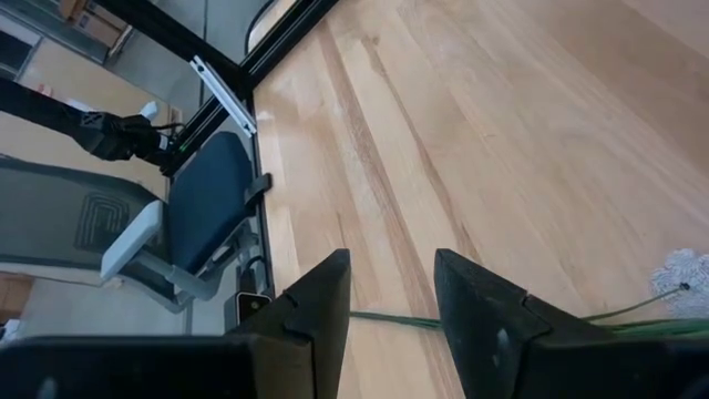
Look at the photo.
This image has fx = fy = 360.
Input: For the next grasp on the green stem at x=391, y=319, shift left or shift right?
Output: right
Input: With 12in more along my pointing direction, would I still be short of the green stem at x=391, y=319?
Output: no
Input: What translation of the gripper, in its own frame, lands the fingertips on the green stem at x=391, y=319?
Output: 0.7in to the right; 5.6in down; 5.9in forward
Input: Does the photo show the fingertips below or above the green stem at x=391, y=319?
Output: above
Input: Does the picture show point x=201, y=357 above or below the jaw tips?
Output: below
